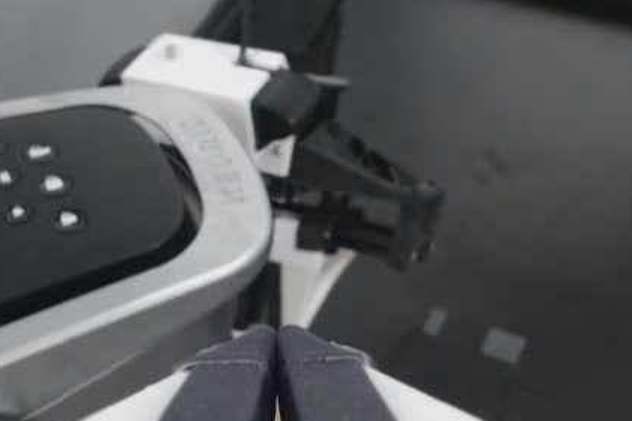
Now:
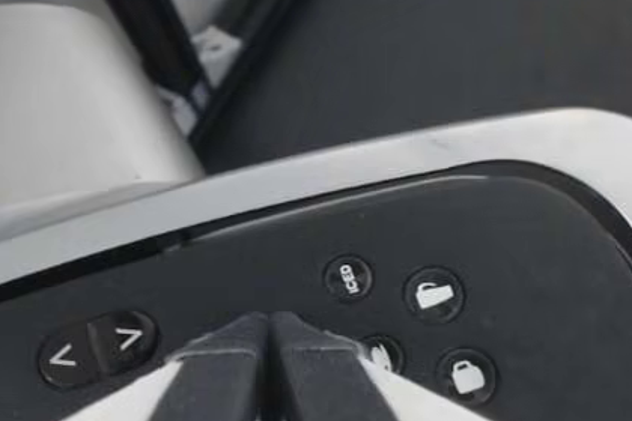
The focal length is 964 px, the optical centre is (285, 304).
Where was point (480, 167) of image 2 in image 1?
[78, 106]
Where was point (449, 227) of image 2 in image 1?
[55, 126]
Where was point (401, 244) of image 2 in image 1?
[27, 133]
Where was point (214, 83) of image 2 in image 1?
hidden
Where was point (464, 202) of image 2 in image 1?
[65, 117]
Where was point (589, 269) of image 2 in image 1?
[131, 141]
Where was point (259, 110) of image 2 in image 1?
hidden
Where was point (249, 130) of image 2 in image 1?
hidden
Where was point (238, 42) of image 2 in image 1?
hidden
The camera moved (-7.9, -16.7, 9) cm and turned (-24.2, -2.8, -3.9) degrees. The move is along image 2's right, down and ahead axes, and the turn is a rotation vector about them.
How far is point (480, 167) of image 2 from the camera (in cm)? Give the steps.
Same point in image 1: (78, 106)
Lens distortion: small
With the camera's turn undone = (78, 106) rotated by (24.2, 2.8, 3.9) degrees = (122, -403)
Disparity in y = -403 − 167 = -570 px
Pixels from centre = -403 − 304 = -707 px
Depth = (focal length × move down − pixels from centre × move ahead) ÷ disparity = (964 × (-16.7) − (-707) × 9) ÷ (-570) = (-16098.8 − (-6363)) ÷ (-570) = -9735.8 ÷ (-570) = 17.1 cm
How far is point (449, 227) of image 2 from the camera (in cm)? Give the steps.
Same point in image 1: (55, 126)
Lens distortion: small
With the camera's turn undone = (55, 126) rotated by (24.2, 2.8, 3.9) degrees = (95, -375)
Disparity in y = -375 − 227 = -602 px
Pixels from centre = -375 − 304 = -679 px
Depth = (focal length × move down − pixels from centre × move ahead) ÷ disparity = (964 × (-16.7) − (-679) × 9) ÷ (-602) = (-16098.8 − (-6111)) ÷ (-602) = -9987.8 ÷ (-602) = 16.6 cm
